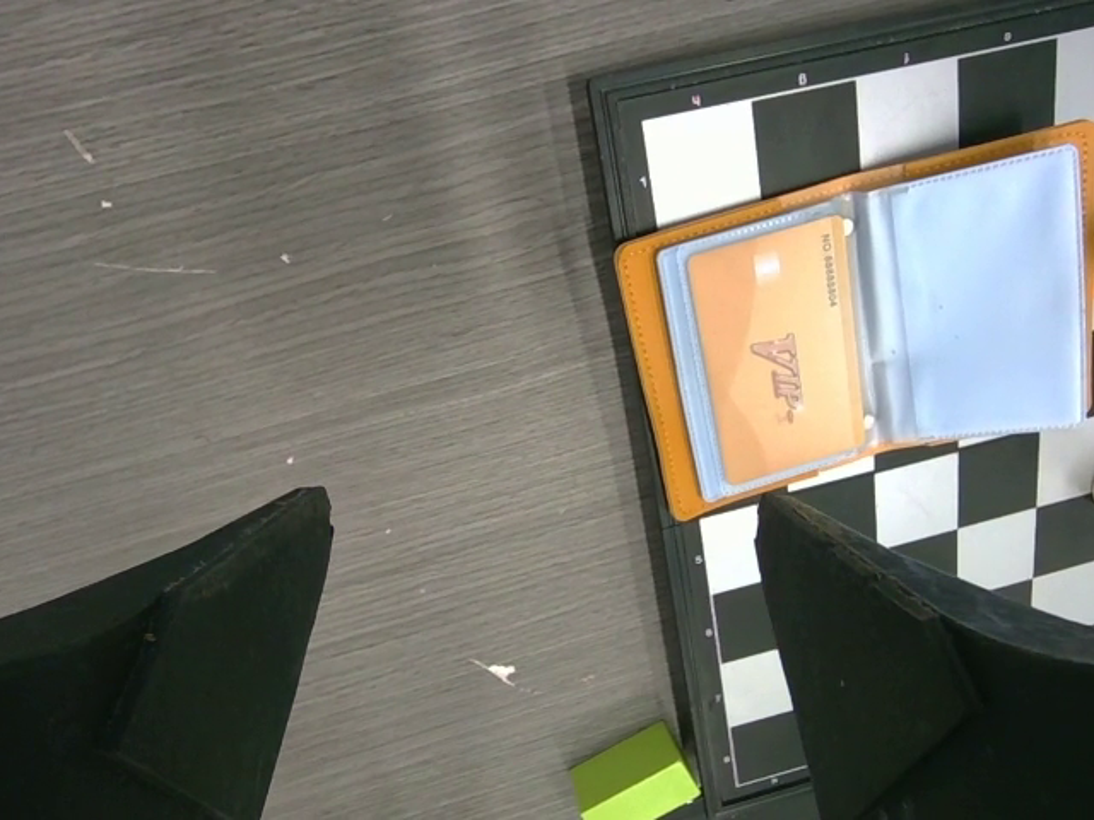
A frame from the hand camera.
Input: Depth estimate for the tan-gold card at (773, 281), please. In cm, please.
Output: around 24.4 cm
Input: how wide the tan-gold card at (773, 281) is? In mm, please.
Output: around 55 mm
